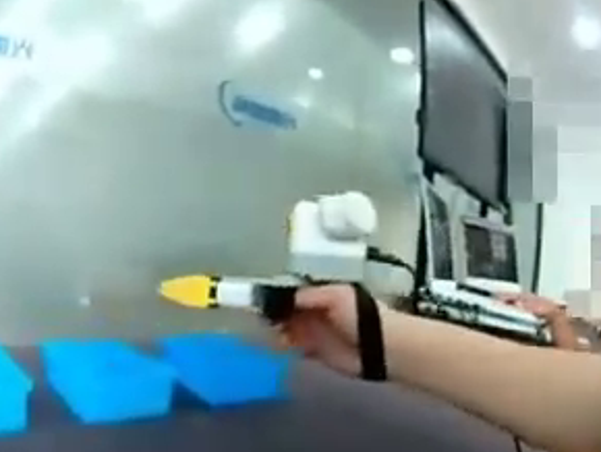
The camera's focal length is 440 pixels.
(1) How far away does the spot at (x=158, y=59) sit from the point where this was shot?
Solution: Estimated at 0.813 m.
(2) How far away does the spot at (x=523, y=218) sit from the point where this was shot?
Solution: Estimated at 3.127 m.
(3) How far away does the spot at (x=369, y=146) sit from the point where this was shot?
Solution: Estimated at 1.374 m.
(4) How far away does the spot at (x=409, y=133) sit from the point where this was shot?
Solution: Estimated at 1.580 m.
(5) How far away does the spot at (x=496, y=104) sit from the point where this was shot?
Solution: Estimated at 1.206 m.
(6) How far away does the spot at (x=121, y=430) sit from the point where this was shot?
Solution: Estimated at 0.377 m.
